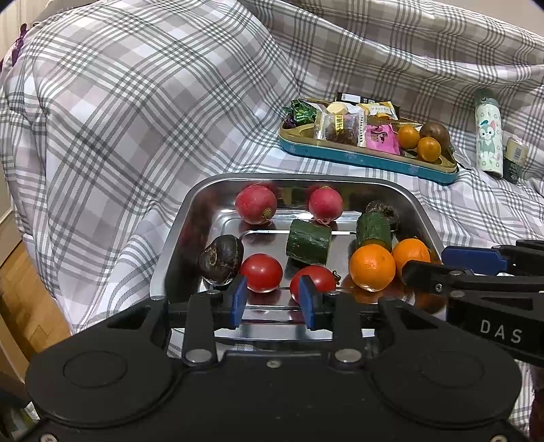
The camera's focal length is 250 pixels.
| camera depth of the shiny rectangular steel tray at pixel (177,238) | 8.3 inches. |
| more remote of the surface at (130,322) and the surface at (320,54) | The surface at (320,54). |
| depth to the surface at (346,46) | 15.5 inches. |
